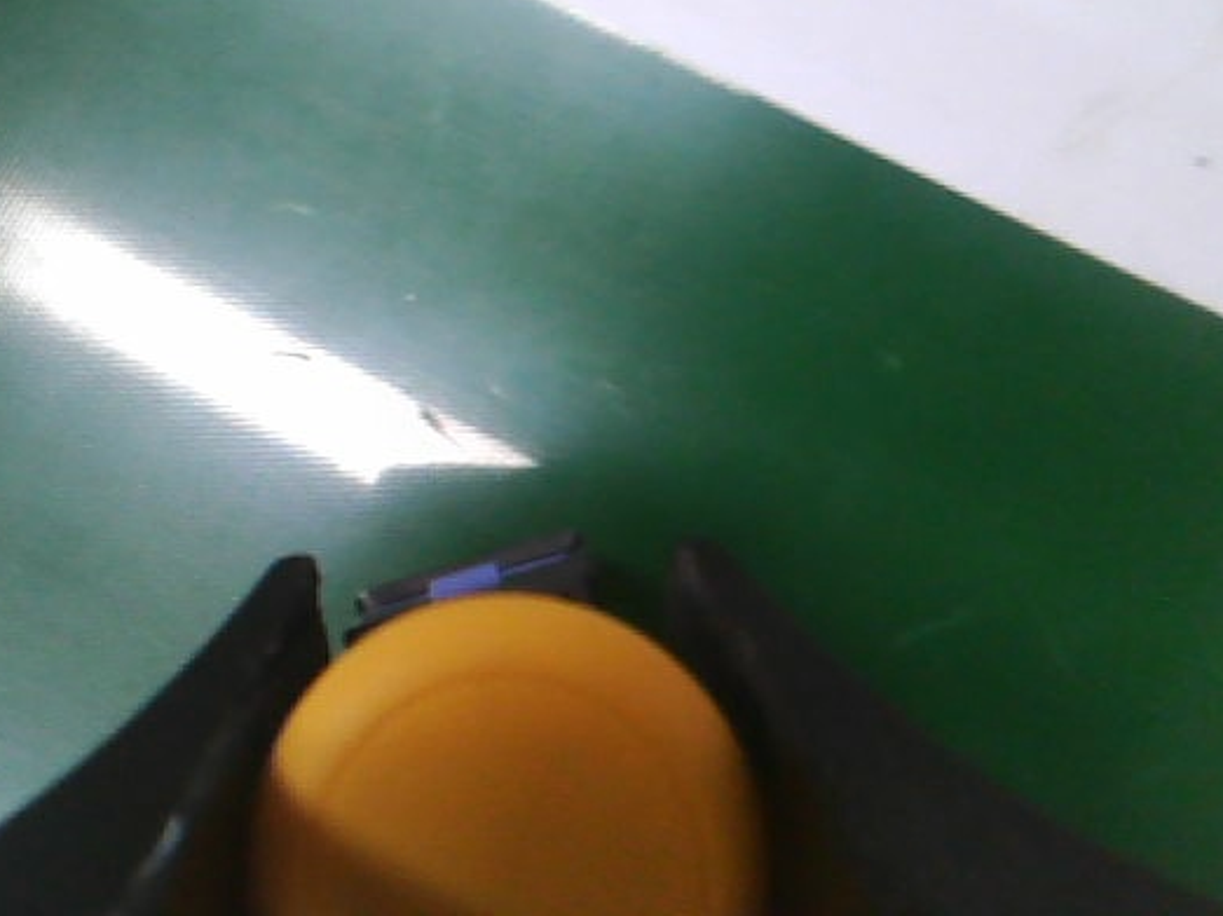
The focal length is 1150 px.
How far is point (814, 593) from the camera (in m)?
0.170
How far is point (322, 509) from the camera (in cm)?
17.3
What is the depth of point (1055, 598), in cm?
17.0
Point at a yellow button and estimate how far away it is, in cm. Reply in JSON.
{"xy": [507, 753], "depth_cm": 8.4}
